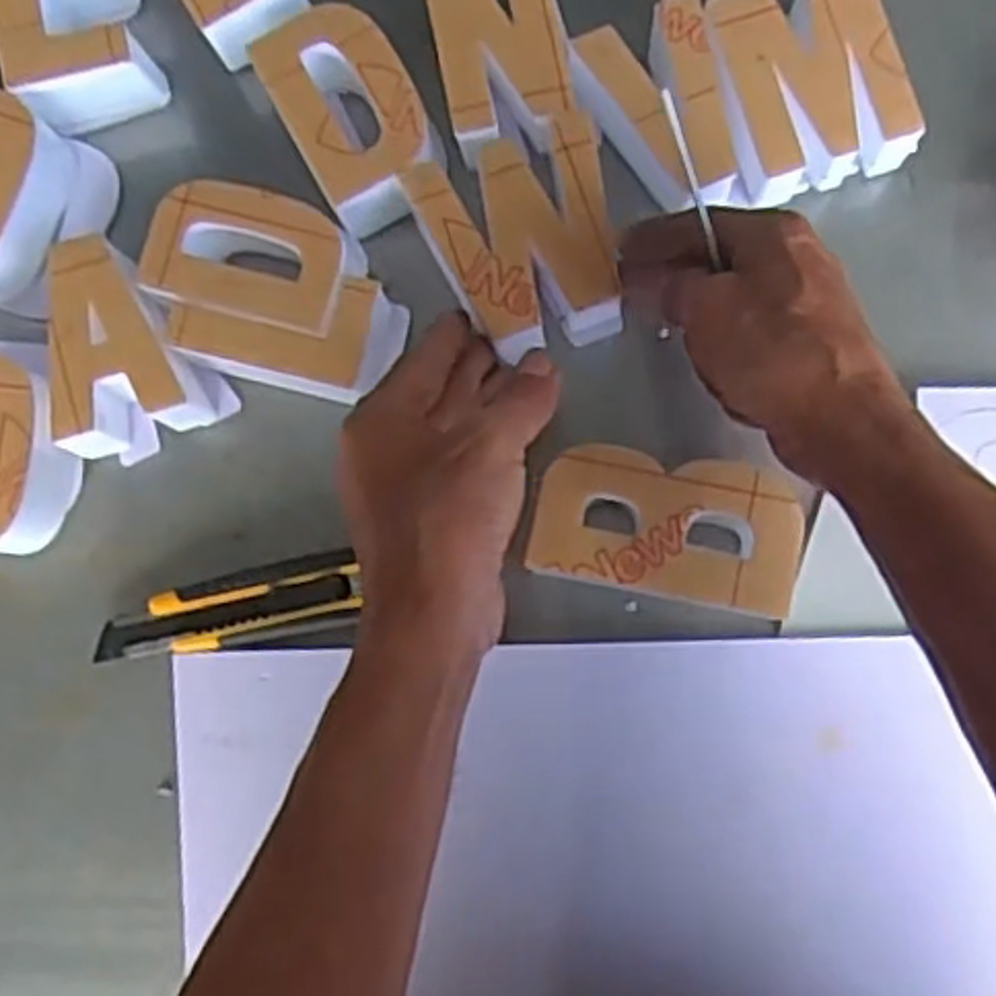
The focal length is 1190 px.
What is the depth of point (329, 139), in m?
0.51
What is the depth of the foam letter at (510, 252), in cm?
51.7
